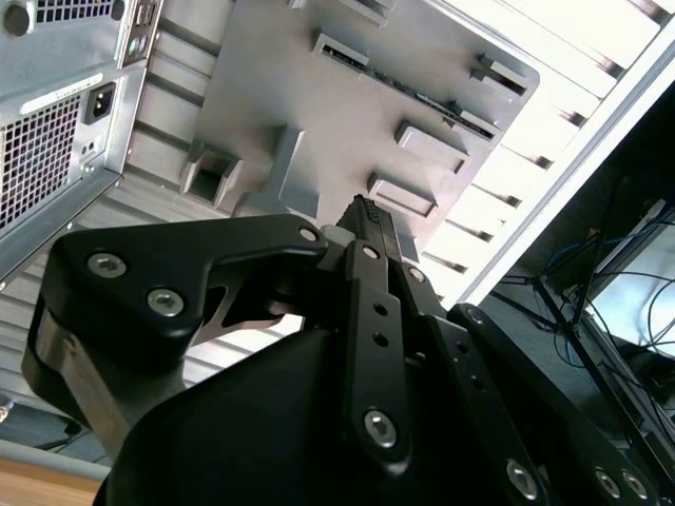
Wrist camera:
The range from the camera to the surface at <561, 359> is 1.62 meters.
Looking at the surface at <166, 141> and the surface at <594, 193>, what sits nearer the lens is the surface at <166, 141>.
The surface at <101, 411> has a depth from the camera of 0.07 meters.
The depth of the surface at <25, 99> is 0.18 meters.
